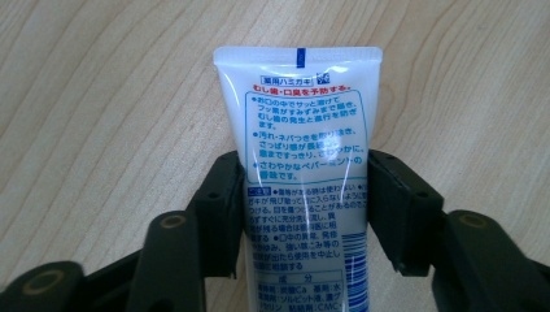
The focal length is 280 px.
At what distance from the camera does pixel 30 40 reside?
0.10 m

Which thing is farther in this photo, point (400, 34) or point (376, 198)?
point (400, 34)

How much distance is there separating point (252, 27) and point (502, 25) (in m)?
0.10

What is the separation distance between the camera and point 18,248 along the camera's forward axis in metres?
0.10

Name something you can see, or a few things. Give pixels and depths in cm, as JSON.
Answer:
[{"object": "wooden table", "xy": [97, 98], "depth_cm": 10.5}, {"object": "white toothpaste tube", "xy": [305, 137], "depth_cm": 8.0}]

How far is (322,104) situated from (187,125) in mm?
54

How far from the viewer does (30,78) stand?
0.10m

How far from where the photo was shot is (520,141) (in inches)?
4.63

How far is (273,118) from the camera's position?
3.20 inches

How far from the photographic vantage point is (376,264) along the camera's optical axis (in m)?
0.11

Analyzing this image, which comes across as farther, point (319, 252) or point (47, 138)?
point (47, 138)

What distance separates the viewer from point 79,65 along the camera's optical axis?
105mm

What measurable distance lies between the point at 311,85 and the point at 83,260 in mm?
105

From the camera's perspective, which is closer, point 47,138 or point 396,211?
point 396,211

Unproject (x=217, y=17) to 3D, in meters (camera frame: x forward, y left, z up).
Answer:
(0.108, 0.022, 0.053)

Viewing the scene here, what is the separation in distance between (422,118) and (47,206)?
149mm

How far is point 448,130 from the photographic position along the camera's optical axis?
4.55 inches

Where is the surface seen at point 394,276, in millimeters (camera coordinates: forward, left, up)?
(114, -49, -49)
